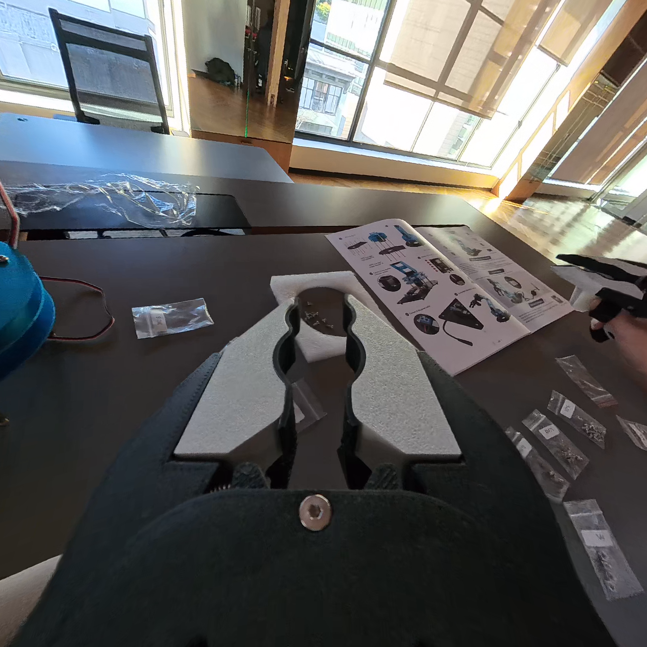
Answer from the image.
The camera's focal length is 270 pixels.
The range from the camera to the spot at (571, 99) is 172 in.
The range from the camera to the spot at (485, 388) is 12 in.
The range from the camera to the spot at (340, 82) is 124 in.
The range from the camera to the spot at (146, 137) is 56 in.
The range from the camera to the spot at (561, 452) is 11 in.
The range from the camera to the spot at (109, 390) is 8 in.
